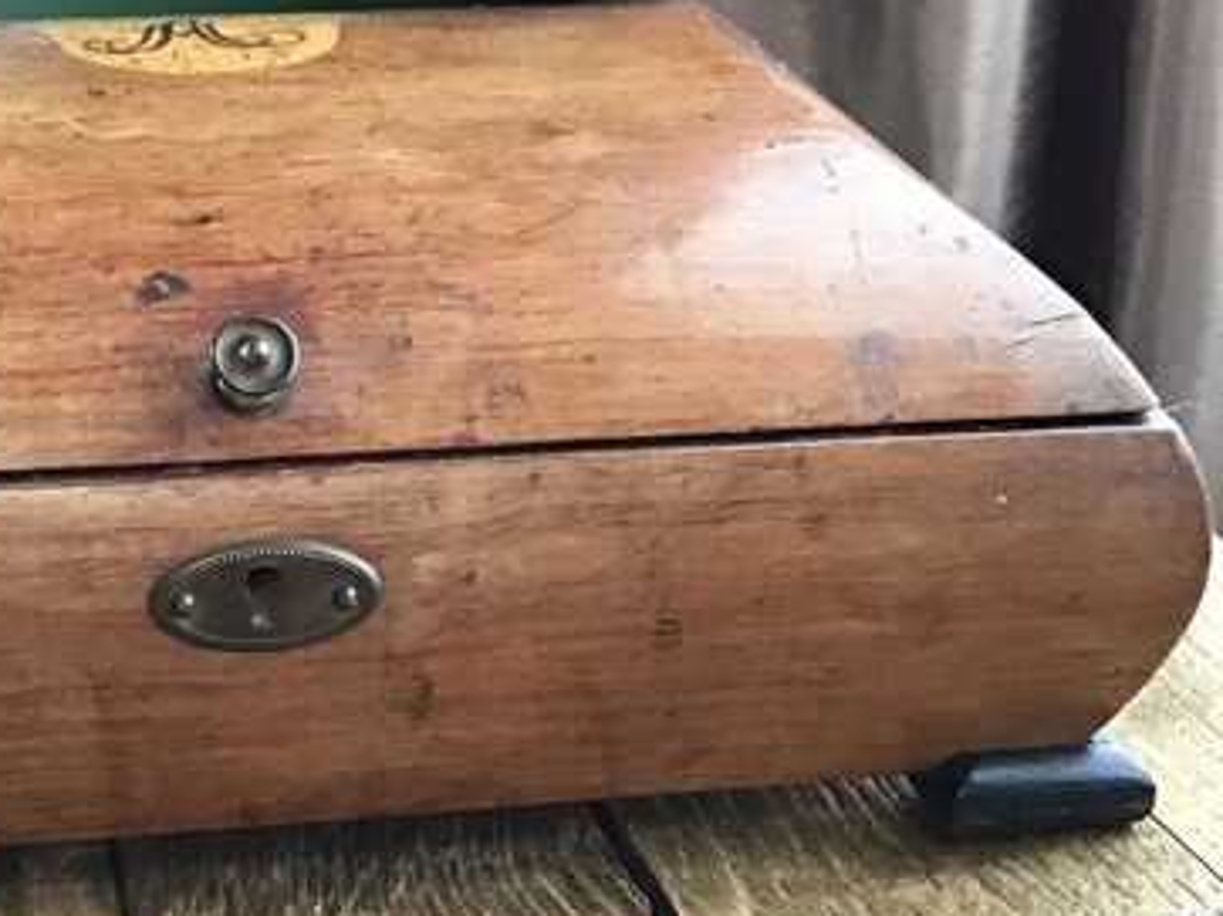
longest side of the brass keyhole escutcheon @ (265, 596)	3.5 centimeters
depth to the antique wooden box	51.5 centimeters
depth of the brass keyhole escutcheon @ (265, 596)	52.0 centimeters
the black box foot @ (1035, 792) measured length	3.7 centimeters
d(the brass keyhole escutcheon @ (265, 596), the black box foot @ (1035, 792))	13.7 centimeters
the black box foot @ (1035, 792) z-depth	56.1 centimeters
